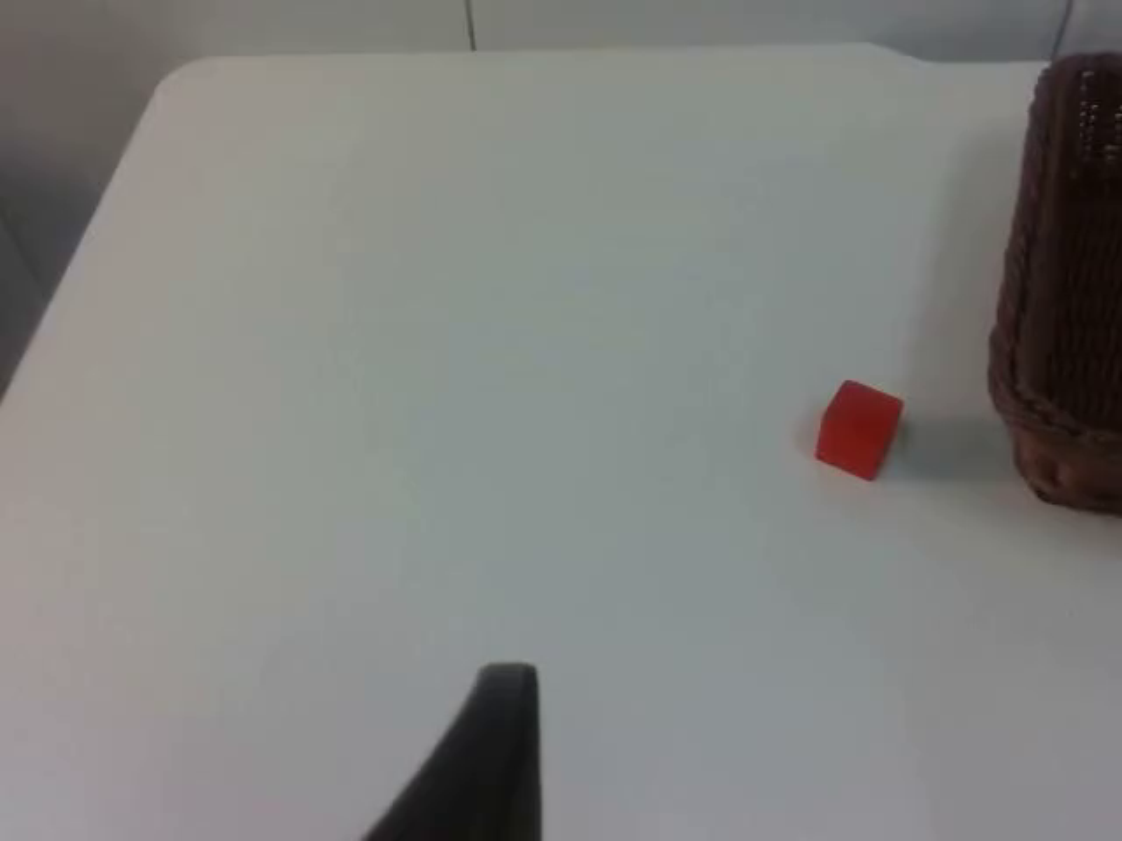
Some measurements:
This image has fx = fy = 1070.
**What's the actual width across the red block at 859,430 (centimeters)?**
3.2 cm

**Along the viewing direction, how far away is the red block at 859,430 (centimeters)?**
47.8 cm

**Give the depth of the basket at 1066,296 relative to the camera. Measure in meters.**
0.558 m

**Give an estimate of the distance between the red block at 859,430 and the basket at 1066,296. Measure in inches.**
6.5 in

